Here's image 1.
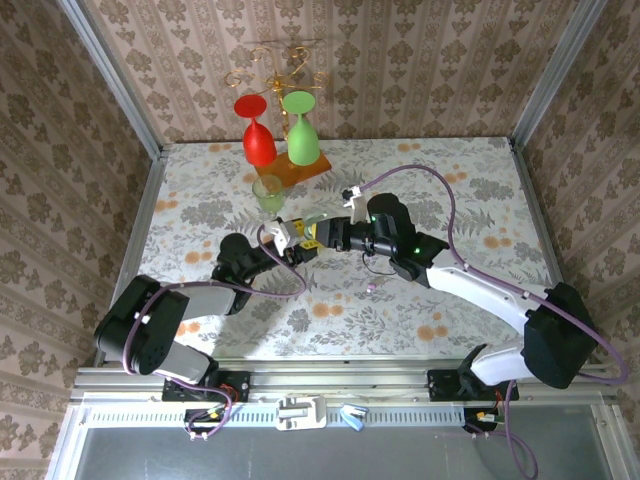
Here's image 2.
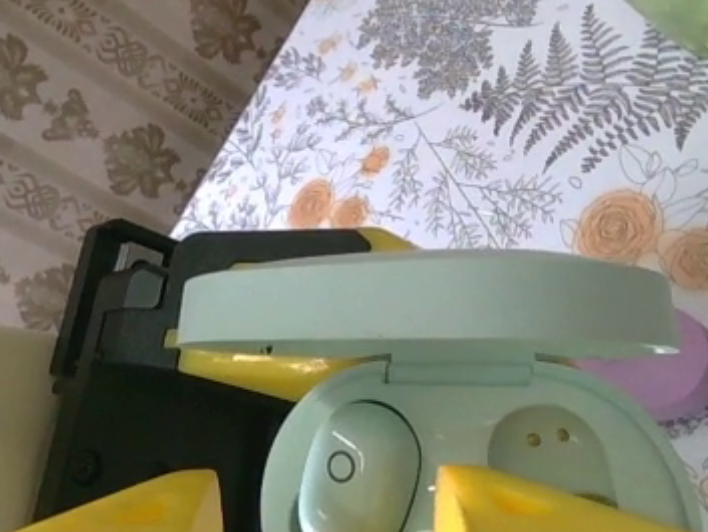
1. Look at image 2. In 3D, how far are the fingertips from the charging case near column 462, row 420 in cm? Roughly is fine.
2 centimetres
